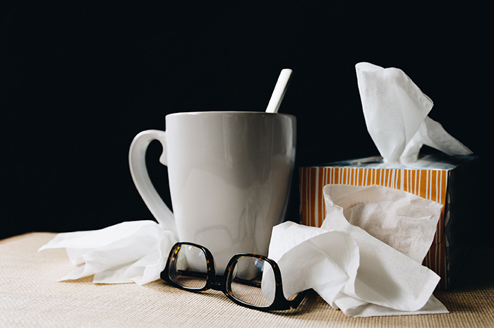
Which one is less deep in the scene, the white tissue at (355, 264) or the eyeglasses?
the white tissue
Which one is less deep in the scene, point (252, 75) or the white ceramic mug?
the white ceramic mug
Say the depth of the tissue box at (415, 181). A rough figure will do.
421 millimeters
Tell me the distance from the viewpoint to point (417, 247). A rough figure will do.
407 millimeters
